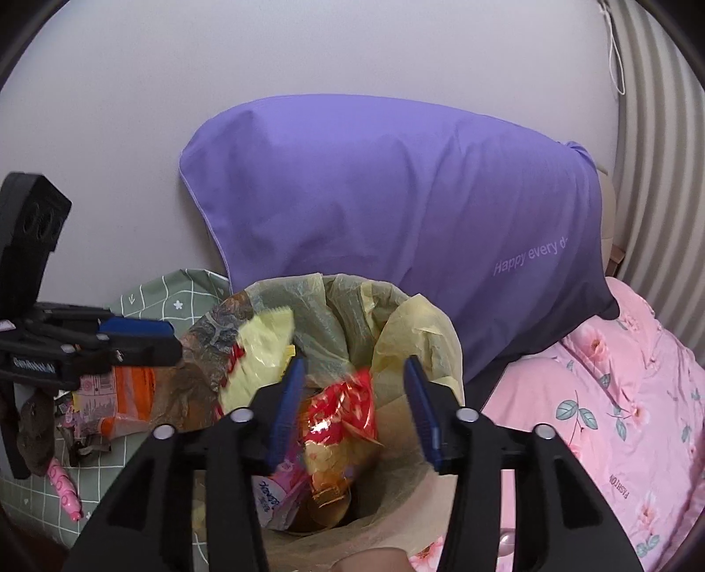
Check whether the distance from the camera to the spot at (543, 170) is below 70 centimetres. yes
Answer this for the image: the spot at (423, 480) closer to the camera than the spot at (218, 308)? yes
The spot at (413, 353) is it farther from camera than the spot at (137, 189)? no
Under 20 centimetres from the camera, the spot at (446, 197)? no
